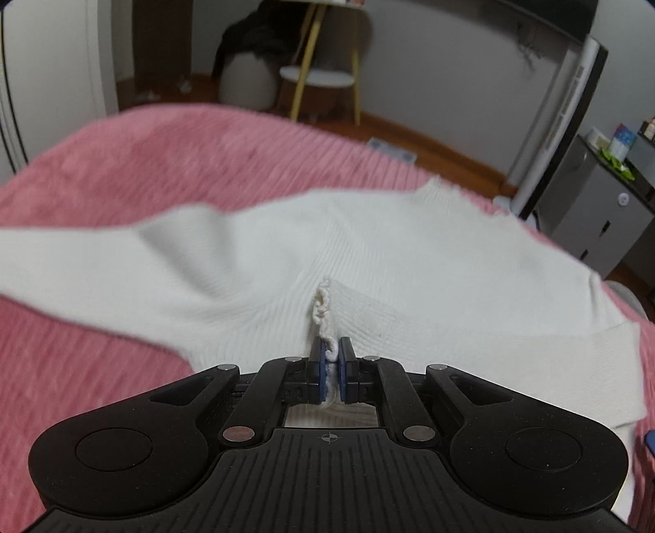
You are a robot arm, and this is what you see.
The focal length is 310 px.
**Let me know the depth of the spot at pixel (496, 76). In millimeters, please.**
1144 mm.

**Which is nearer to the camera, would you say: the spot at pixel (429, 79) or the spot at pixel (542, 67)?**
The spot at pixel (542, 67).

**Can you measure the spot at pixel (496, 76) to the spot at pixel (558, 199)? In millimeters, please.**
687 mm.

